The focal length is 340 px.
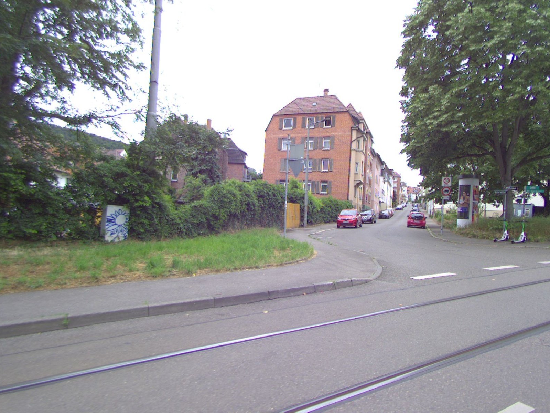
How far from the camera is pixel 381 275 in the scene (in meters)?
7.99

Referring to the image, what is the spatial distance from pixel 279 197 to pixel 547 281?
15.4m

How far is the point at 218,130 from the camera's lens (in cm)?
1253

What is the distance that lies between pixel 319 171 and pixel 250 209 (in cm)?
3121

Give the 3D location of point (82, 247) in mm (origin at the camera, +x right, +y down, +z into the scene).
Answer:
(-5033, 1021, 8830)

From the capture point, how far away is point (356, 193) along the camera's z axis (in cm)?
5041

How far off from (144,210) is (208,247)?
388cm

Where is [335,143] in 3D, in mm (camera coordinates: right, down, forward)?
(8417, -8465, 47151)

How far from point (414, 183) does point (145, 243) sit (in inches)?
1228

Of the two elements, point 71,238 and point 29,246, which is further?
point 71,238

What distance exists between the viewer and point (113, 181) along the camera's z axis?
11.0 metres

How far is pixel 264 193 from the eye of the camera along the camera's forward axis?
63.3 ft

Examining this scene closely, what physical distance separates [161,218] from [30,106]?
5.90 metres

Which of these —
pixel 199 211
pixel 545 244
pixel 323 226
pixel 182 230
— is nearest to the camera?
pixel 182 230

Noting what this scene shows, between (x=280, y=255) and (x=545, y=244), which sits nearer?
(x=280, y=255)

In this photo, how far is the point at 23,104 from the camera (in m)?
7.81

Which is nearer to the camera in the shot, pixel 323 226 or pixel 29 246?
pixel 29 246

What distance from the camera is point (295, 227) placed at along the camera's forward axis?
22.8 metres

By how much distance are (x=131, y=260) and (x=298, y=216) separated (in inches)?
744

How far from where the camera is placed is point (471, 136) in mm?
24055

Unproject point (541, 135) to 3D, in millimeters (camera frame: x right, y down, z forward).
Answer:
(16481, -4229, 20979)

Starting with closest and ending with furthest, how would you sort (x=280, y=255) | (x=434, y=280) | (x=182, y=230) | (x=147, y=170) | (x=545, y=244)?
1. (x=434, y=280)
2. (x=280, y=255)
3. (x=147, y=170)
4. (x=182, y=230)
5. (x=545, y=244)

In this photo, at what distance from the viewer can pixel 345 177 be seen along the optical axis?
152 feet
